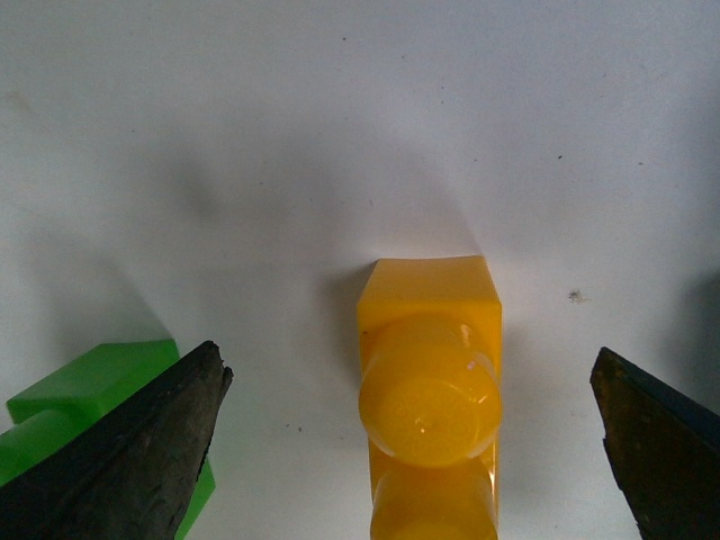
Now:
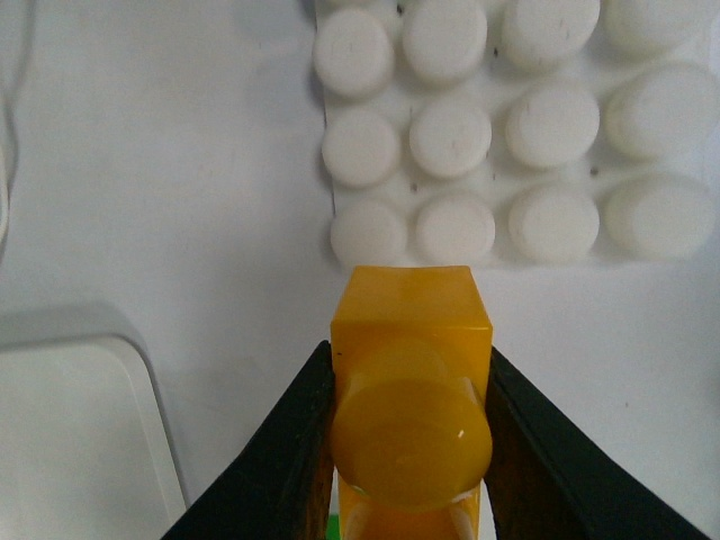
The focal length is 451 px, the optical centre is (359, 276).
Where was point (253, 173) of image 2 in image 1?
out of view
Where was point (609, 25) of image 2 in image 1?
out of view
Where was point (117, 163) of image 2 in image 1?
out of view
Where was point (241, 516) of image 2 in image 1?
on the gripper
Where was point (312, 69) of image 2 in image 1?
out of view
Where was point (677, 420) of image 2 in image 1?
[644, 178]
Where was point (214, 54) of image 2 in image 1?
out of view
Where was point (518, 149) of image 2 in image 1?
out of view
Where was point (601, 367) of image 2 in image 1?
[544, 92]
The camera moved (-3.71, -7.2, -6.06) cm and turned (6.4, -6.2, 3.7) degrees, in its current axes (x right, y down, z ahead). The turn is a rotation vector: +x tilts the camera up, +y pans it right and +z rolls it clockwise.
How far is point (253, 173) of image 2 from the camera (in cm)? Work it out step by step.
In image 1: out of view, so can't triangulate
Depth: about 19.3 cm
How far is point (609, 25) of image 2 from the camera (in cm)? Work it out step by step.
In image 1: out of view, so can't triangulate
Depth: about 13.7 cm
